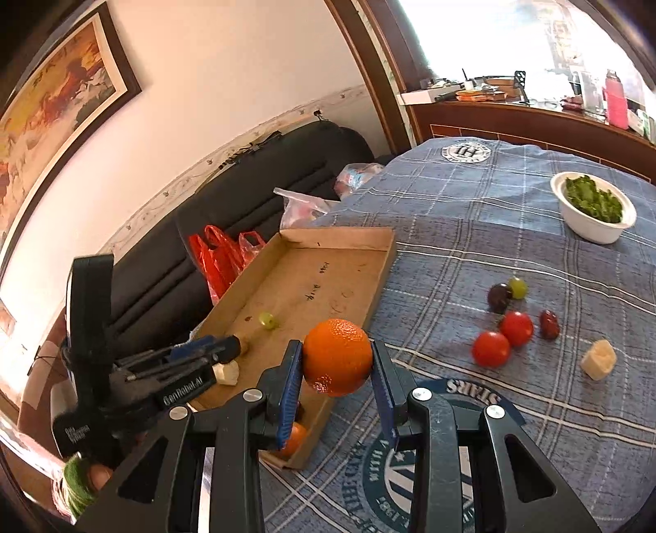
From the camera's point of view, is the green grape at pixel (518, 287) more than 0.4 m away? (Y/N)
N
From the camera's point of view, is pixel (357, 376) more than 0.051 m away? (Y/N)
Y
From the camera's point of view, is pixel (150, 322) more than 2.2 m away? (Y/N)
N
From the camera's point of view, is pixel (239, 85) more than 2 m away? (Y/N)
N
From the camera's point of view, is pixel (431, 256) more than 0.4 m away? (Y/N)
N
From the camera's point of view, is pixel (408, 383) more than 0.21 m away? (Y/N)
N
